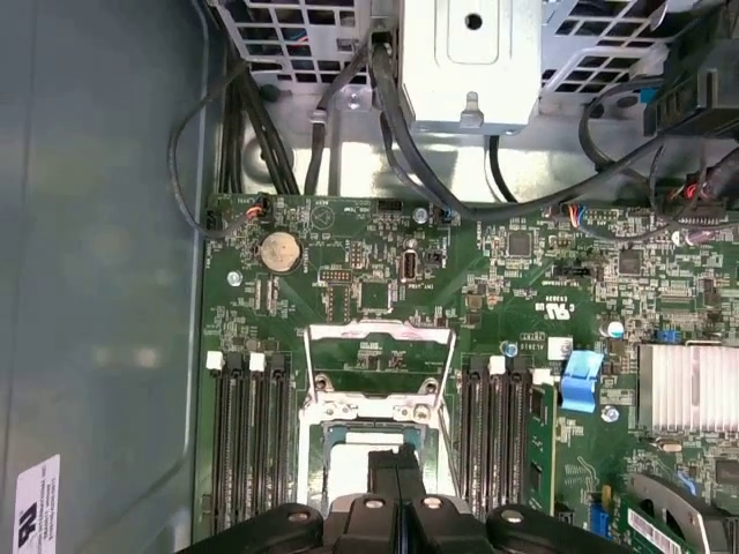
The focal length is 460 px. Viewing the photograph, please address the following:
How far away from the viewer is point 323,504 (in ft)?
0.741

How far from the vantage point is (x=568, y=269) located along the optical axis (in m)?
0.230

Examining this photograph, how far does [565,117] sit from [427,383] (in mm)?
166

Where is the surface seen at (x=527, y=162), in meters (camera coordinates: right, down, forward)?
(0.088, -0.066, 0.252)

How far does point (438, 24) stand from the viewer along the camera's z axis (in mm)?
157

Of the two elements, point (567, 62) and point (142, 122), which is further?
point (567, 62)

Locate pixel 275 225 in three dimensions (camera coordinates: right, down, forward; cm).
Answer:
(-4.7, -2.9, 23.7)

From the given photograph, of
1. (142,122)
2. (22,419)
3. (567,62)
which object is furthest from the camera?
(567,62)

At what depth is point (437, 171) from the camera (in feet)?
0.830

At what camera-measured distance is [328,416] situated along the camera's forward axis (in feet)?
0.745

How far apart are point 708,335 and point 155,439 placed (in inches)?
10.72

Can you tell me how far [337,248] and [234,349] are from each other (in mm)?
73

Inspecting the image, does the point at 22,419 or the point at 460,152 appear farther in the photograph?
the point at 460,152

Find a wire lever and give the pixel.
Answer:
[378, 332]

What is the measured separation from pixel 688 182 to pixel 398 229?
15.0 cm

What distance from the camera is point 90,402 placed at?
146 mm

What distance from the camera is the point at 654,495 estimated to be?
19.2 cm

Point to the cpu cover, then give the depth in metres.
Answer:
(375, 404), 0.227 metres

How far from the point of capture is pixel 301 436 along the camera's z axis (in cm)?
23.0
